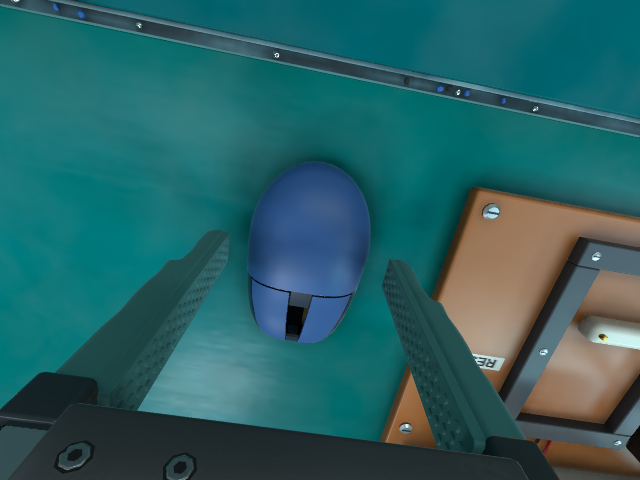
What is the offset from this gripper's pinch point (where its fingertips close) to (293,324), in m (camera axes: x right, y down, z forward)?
(-0.011, 0.043, 0.038)

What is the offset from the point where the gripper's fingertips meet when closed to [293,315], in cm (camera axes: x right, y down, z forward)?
(-1.1, 3.7, 3.6)

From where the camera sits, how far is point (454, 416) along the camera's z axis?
85 millimetres

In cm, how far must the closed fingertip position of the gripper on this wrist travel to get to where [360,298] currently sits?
5.2

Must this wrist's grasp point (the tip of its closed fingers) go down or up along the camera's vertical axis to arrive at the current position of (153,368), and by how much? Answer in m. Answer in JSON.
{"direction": "down", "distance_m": 0.025}

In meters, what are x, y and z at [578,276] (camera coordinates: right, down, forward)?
(0.139, 0.020, 0.175)

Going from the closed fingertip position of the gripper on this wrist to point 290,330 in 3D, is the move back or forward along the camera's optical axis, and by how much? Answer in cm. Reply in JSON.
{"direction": "forward", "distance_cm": 3.1}

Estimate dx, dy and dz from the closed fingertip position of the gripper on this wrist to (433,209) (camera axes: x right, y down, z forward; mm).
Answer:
(69, -27, 12)

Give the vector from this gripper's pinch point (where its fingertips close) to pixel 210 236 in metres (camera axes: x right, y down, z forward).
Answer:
(-0.045, -0.012, -0.017)

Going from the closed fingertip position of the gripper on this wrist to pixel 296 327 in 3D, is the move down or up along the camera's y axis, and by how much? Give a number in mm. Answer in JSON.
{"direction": "down", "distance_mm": 44}

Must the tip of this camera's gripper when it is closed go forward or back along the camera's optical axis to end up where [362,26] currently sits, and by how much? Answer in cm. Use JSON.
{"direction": "back", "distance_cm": 2.0}

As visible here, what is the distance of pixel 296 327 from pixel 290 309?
0.012 m

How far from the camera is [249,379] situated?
226 mm

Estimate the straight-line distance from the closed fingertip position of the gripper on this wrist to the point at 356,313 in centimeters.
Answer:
5.9

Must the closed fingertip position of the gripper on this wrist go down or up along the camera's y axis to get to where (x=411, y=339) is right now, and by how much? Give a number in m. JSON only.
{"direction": "down", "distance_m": 0.027}

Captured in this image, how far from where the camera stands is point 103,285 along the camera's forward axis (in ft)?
0.651

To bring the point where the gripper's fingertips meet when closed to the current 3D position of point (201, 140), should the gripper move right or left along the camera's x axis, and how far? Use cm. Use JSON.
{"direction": "left", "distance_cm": 5.5}

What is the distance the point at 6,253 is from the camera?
190 mm
